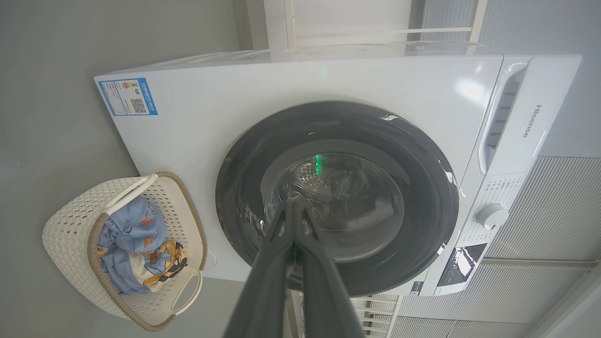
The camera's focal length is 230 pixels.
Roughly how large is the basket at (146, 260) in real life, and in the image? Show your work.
Real size ≈ 29.8 cm
Opposite edges: (93, 188), (183, 310)
Apparent size = √((183 - 93)² + (310 - 188)²) = 152 px
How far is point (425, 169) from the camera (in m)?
0.372
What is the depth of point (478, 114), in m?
0.340
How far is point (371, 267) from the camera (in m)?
0.512
